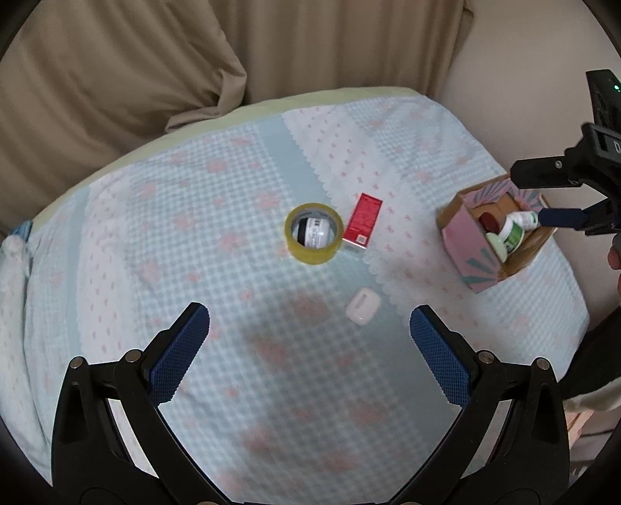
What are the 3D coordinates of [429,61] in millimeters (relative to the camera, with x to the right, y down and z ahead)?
(493, -743, 700)

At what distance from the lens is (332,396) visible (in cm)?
28.6

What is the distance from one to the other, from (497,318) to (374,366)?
0.870 feet

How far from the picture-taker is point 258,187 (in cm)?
46.6

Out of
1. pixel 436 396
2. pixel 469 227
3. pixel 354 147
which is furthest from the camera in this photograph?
pixel 354 147

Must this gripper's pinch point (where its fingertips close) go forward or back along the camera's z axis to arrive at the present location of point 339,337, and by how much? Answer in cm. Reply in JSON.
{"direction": "forward", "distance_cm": 20.2}

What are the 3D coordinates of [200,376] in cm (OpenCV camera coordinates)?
(-16.5, 20.4, 28.8)

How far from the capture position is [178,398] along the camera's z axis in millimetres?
262

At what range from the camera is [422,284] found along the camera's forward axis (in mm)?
377

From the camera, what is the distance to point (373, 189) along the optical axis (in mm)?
473

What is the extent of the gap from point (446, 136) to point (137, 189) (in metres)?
0.857

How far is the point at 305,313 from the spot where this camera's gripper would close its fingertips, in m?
0.233

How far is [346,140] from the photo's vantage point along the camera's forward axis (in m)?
0.548

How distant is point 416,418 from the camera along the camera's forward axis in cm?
25.9

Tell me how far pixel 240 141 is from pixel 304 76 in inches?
14.82

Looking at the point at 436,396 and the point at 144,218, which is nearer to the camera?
the point at 436,396

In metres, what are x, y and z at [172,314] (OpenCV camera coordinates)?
(-0.228, 0.122, 0.332)

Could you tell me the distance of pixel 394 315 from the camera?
0.349m

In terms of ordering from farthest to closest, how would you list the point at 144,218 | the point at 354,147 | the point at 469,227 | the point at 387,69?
the point at 387,69 → the point at 354,147 → the point at 144,218 → the point at 469,227

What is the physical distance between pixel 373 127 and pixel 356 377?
0.581 meters

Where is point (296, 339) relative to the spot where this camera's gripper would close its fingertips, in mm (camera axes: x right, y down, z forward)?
(-21, 112, 198)

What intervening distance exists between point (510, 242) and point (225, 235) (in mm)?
563

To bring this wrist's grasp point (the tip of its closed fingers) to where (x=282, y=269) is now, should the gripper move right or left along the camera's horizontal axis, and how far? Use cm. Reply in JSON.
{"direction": "left", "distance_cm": 4.6}

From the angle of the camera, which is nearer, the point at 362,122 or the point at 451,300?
the point at 451,300

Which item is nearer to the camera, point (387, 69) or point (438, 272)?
point (438, 272)

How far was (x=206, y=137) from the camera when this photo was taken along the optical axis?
54.2 cm

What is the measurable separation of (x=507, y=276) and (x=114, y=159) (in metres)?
1.055
